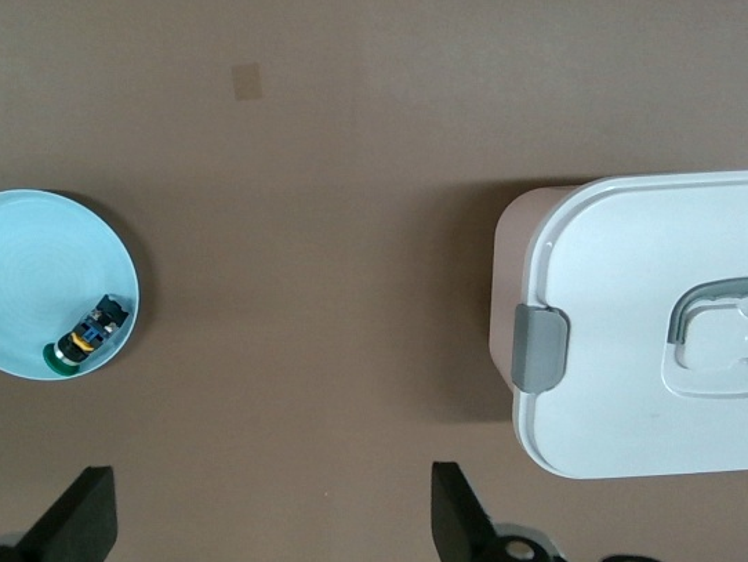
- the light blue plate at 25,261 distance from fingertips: 434 millimetres
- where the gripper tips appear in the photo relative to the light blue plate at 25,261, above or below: below
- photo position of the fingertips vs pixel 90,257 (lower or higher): lower
